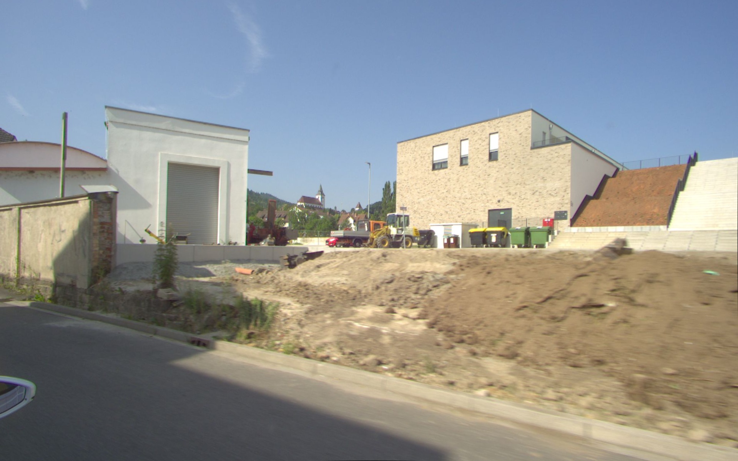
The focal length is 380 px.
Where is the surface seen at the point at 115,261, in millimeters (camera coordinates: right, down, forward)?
(-6095, 561, 9054)

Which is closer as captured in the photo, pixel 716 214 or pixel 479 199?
pixel 716 214

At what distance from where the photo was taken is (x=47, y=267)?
10091 mm

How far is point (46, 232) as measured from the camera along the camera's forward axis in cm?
1018

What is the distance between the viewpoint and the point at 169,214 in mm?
18354

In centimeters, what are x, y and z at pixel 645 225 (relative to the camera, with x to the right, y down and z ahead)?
(1886, -81, 2573)

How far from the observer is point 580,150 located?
99.9ft

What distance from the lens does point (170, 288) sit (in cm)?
731

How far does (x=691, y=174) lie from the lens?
97.3 feet

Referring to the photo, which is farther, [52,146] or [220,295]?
[52,146]

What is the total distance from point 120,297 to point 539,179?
30323 millimetres

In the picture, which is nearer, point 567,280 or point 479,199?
point 567,280

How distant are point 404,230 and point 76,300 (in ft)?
69.6

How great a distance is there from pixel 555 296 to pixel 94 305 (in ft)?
30.4

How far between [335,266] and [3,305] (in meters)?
7.83

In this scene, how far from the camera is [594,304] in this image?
4.95 meters

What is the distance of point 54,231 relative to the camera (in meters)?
9.91

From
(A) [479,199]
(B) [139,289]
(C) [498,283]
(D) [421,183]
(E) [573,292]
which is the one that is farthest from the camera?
(D) [421,183]

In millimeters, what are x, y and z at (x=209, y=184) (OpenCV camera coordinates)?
(-8170, -2617, 19226)

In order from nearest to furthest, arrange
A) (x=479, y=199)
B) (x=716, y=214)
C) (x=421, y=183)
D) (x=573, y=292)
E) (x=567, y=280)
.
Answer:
(x=573, y=292) < (x=567, y=280) < (x=716, y=214) < (x=479, y=199) < (x=421, y=183)

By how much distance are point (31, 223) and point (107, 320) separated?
5787 mm

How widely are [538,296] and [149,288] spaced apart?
7.39 metres

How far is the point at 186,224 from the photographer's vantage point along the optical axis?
18.7m
